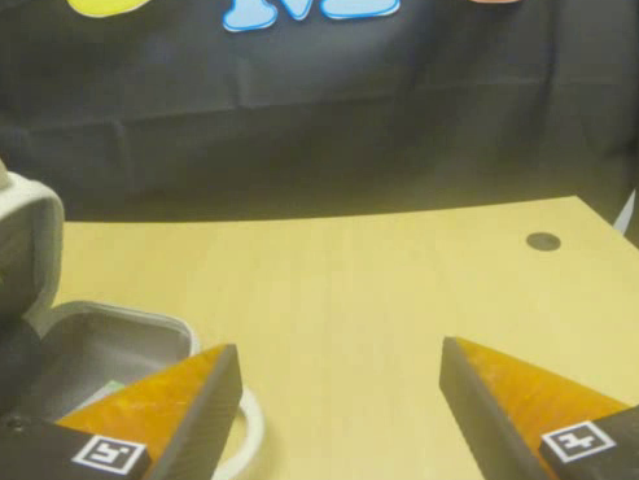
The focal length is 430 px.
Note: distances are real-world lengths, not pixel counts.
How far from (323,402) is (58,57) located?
92.4 centimetres

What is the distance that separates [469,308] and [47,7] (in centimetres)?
106.4

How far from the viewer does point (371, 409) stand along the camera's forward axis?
1.201 feet

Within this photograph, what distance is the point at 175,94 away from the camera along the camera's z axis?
0.754 metres

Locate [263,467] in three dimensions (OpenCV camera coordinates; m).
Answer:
(-0.050, 0.234, 0.313)

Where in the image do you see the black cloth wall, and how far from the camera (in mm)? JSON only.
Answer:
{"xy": [306, 92], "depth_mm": 734}

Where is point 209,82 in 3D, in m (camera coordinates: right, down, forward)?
(-0.222, -0.344, 0.737)

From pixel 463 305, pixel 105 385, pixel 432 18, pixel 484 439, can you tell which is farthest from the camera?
pixel 432 18

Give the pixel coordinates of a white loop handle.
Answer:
(245, 452)

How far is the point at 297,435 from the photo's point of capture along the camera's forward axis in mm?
346

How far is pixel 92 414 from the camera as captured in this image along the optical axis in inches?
3.77

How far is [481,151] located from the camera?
0.765 metres

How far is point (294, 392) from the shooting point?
1.288 feet

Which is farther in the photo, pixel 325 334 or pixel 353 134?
pixel 353 134

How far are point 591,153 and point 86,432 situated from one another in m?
0.939

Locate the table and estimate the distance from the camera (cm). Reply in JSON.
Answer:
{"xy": [384, 313], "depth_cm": 48.4}

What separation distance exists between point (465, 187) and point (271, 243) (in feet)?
1.421

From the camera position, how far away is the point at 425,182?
81.2cm

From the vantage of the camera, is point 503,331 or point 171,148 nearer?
point 503,331

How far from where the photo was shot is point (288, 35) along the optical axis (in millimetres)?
676
